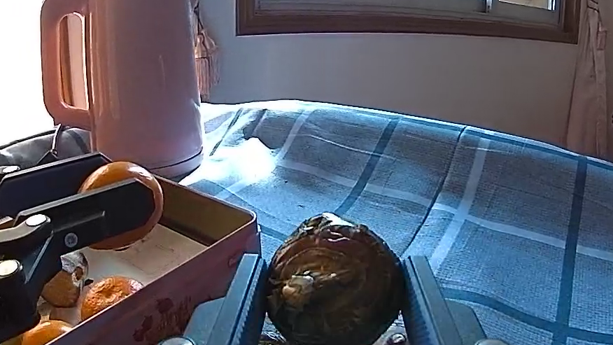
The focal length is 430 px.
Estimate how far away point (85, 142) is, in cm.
49.8
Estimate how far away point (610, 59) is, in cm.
206.2
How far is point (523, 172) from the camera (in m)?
0.38
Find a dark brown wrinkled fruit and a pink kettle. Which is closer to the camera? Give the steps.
Dark brown wrinkled fruit: pixel (334, 280), depth ~ 10.3 cm
Pink kettle: pixel (141, 117), depth ~ 42.6 cm
Comparison: 10.3 < 42.6
Closer: dark brown wrinkled fruit
